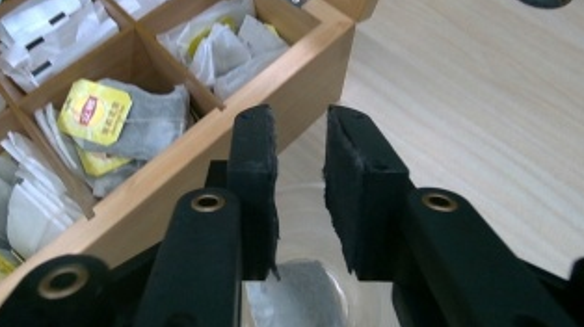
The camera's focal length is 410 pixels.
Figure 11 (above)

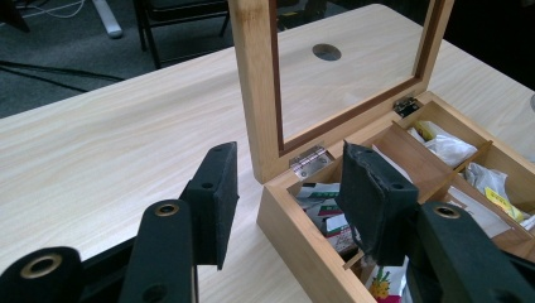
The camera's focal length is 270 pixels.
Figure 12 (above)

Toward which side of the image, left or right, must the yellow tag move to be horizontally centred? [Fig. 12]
left
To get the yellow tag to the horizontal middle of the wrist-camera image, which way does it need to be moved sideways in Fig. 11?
right
